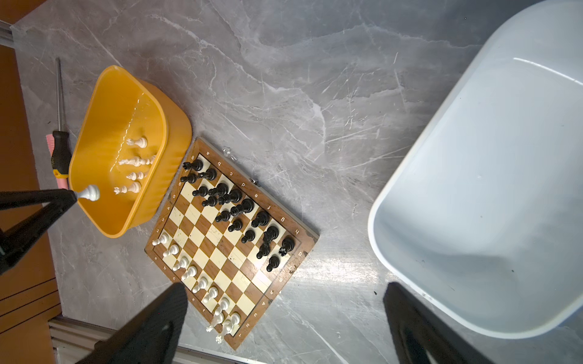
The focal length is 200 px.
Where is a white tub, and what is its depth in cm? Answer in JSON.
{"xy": [476, 216], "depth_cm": 22.7}
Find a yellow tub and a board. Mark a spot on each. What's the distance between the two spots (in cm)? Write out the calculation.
Yellow tub: pixel (130, 110), depth ≈ 37.7 cm
Board: pixel (225, 261), depth ≈ 32.9 cm
Difference in the image plane ≈ 30.7 cm
Depth difference = 37.7 - 32.9 = 4.8 cm
Total distance = √(difference in the image plane² + depth difference²) = √(30.7² + 4.8²) = 31.1 cm
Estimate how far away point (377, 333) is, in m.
0.275
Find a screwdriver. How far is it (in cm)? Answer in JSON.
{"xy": [61, 153], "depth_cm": 44.9}
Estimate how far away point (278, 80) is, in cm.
29.1
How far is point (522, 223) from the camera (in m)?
0.213
